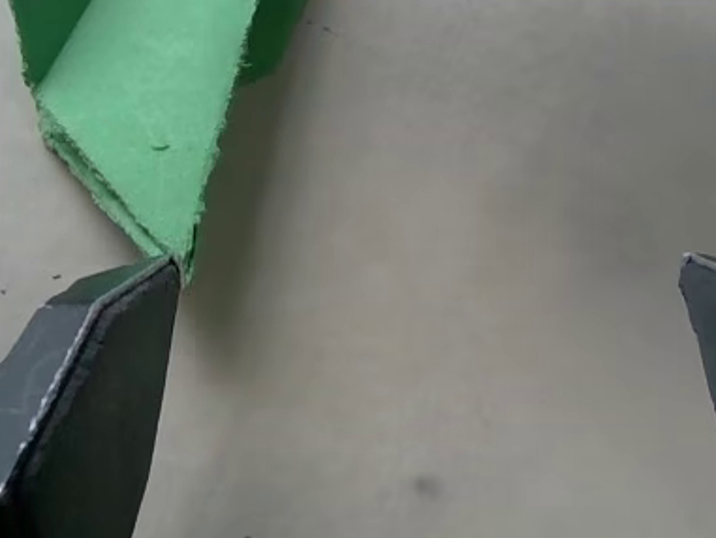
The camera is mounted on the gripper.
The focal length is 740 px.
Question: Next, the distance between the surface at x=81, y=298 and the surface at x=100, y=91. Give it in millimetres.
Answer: Around 75 mm, point to point.

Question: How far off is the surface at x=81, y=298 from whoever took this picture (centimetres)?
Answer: 7.8 cm, roughly.

